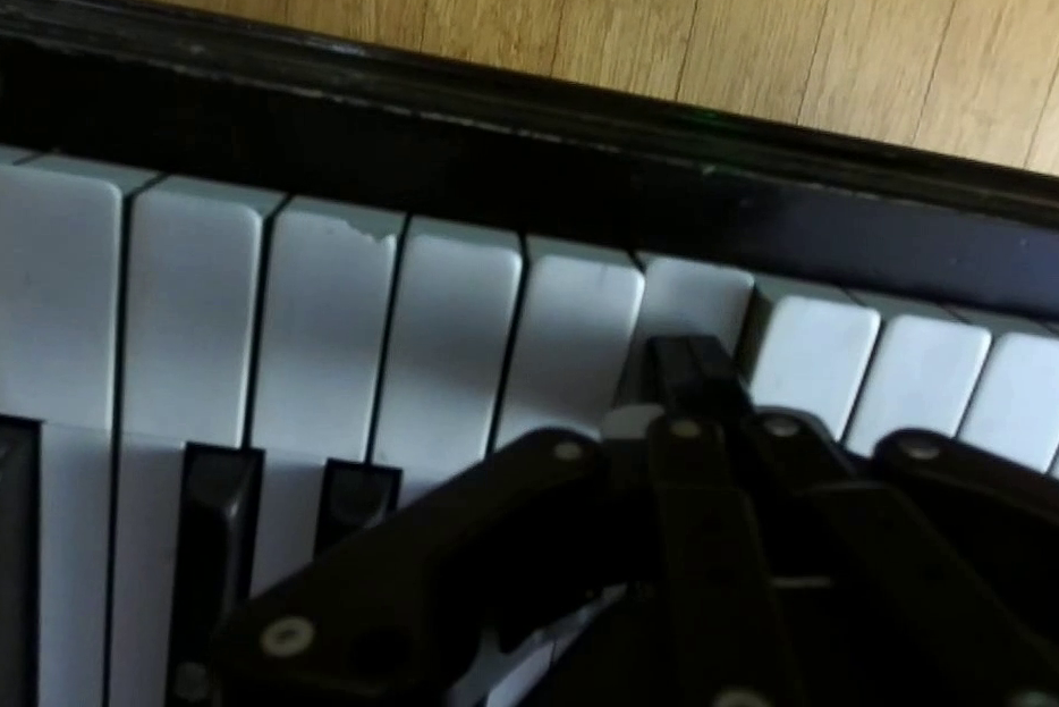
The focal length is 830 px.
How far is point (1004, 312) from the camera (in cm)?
18.2
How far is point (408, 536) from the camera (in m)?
0.101
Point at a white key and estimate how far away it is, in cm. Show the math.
Pixel: (332, 240)
Endpoints: (254, 390), (372, 409)
Span in the image = √((372 - 254)² + (409 - 390)²) = 120 px
Real span ≈ 2.2 cm
Distance = focal length · real span / span in the image = 830 · 2.2 / 120 = 15.2 cm
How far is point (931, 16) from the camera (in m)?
0.871
